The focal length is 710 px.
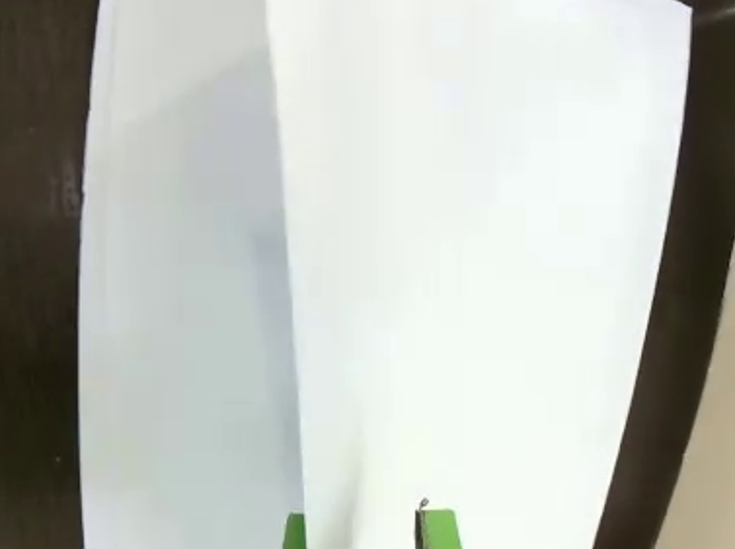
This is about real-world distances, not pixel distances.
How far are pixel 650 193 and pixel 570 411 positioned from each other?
0.09 metres

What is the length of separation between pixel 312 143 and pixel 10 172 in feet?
0.25

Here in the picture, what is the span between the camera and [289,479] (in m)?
0.21

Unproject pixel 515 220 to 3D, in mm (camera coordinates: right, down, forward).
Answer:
(49, -18, 231)

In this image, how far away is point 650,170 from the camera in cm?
25.9

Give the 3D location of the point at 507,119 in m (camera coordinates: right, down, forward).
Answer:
(0.045, -0.050, 0.220)

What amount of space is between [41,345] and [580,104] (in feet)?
0.61

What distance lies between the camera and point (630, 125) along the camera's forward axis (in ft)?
0.81

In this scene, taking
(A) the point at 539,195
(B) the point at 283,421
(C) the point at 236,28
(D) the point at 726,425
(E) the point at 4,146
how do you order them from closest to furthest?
(E) the point at 4,146
(C) the point at 236,28
(B) the point at 283,421
(A) the point at 539,195
(D) the point at 726,425

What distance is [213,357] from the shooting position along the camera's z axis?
18.9cm

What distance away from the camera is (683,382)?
0.903 feet

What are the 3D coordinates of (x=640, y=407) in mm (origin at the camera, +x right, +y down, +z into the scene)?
(118, 56, 284)

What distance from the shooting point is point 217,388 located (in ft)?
0.63

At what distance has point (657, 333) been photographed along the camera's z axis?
0.911 ft

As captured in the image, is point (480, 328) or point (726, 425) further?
point (726, 425)

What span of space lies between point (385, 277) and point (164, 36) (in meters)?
0.09

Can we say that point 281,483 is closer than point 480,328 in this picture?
Yes

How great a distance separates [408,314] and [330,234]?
40 millimetres

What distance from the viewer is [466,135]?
21.3 cm

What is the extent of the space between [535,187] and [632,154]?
51 millimetres

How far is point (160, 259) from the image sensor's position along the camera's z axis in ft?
0.57

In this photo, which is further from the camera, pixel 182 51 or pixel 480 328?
pixel 480 328

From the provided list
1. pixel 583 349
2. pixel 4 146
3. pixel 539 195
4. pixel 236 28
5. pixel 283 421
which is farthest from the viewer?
pixel 583 349
